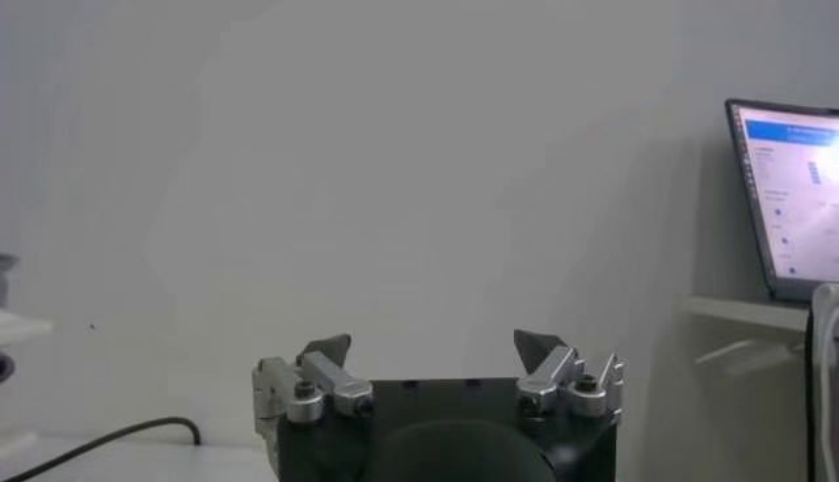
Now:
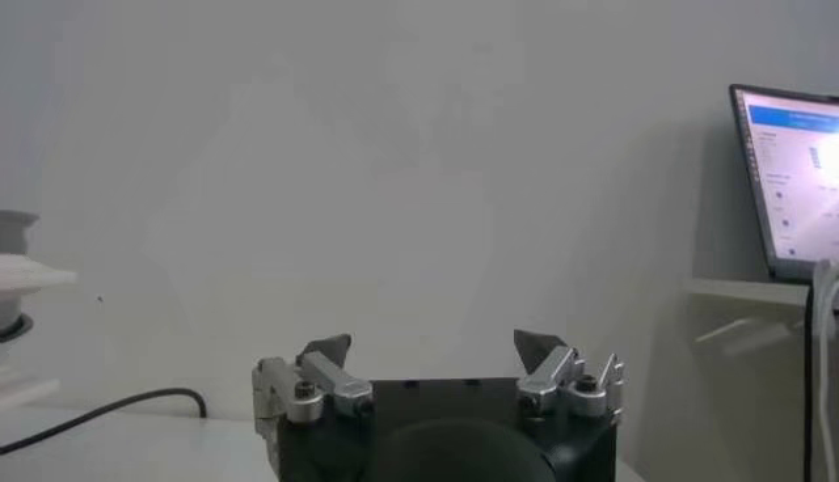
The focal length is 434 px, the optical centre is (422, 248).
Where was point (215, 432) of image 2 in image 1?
[210, 459]
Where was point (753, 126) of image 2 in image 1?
[750, 141]
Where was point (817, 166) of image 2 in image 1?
[816, 182]
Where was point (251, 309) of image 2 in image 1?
[245, 335]
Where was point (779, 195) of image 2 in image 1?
[778, 212]
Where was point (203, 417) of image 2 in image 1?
[198, 444]
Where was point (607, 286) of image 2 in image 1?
[605, 305]
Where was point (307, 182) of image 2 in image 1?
[300, 207]
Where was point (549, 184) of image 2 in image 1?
[545, 203]
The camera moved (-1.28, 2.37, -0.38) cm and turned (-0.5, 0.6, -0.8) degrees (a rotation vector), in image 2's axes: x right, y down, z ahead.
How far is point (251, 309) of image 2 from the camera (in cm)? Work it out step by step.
Same point in image 1: (245, 335)
Lens distortion: small
With the camera's turn undone = (245, 335) rotated by (0.5, -0.6, 0.8) degrees = (239, 329)
Disparity in y = 329 - 309 = 20 px
Pixels from centre = 329 - 248 = 81 px
Depth = (focal length * move down - pixels from centre * move ahead) / disparity = (434 * 2.37 - 81 * (-0.38)) / 20 = (1028.58 - (-30.78)) / 20 = 1059.36 / 20 = 53.0 cm
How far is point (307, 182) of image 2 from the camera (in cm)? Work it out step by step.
Same point in image 1: (300, 207)
Lens distortion: small
With the camera's turn undone = (300, 207) rotated by (0.5, -0.6, 0.8) degrees = (296, 201)
Disparity in y = 201 - 182 = 19 px
Pixels from centre = 201 - 248 = -47 px
Depth = (focal length * move down - pixels from centre * move ahead) / disparity = (434 * 2.37 - (-47) * (-0.38)) / 19 = (1028.58 - 17.86) / 19 = 1010.72 / 19 = 53.2 cm
